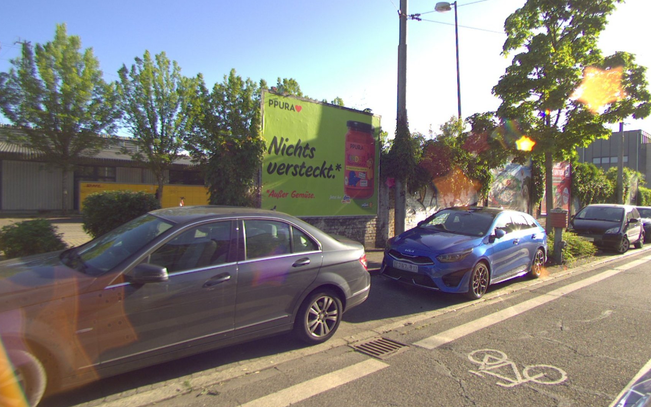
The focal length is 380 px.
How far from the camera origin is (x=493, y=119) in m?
11.0

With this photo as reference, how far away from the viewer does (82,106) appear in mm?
19854

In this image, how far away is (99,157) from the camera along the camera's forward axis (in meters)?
26.4

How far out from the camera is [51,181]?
81.1ft

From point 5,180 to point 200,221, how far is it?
26.9 metres

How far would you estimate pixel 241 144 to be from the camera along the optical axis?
757 cm

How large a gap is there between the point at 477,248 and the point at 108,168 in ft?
89.7

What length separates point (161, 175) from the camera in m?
28.9

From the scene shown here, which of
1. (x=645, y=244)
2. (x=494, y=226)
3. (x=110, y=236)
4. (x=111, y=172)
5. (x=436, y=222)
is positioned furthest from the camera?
(x=111, y=172)

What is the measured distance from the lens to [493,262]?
644cm

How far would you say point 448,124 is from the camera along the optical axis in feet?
41.8

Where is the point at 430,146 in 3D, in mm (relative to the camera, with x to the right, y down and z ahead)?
(3443, -1793, 12291)

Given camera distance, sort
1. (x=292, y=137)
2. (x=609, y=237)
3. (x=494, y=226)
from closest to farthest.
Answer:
(x=494, y=226) < (x=292, y=137) < (x=609, y=237)

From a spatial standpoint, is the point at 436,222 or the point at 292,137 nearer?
the point at 436,222

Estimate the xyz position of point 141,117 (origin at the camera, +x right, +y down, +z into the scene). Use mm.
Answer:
(-10477, -4712, 21883)

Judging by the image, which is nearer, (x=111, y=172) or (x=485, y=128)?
(x=485, y=128)

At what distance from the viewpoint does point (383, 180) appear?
34.2ft

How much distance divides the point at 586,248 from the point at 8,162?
29.8 m

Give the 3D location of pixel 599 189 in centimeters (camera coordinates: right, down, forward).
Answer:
(1544, -74, 2099)

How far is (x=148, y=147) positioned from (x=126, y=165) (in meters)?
2.79

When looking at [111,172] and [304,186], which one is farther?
[111,172]

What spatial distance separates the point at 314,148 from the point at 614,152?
245ft

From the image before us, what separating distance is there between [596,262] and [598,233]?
9.00 ft
